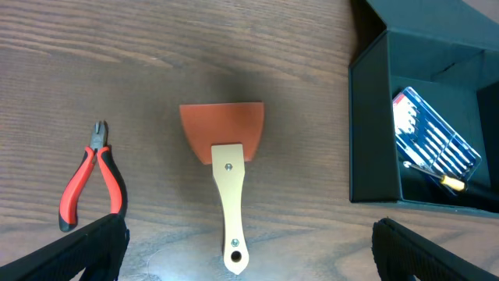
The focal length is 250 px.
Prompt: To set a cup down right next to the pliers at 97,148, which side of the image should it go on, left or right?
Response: left

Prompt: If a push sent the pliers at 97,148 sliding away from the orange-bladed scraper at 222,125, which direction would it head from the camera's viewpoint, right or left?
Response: left

